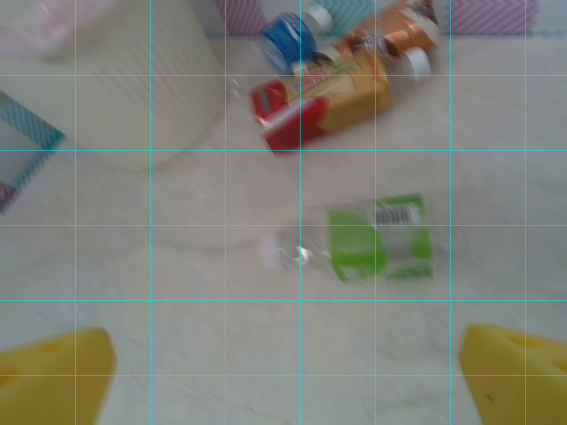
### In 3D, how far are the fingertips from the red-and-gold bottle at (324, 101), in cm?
About 29.6 centimeters.

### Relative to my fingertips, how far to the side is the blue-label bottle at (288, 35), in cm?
0.7 centimeters right, more or less.

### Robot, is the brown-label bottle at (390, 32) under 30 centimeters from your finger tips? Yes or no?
no

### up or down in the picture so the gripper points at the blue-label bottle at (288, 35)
Camera frame says up.

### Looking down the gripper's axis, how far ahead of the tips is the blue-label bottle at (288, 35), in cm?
Around 40.4 centimeters forward.

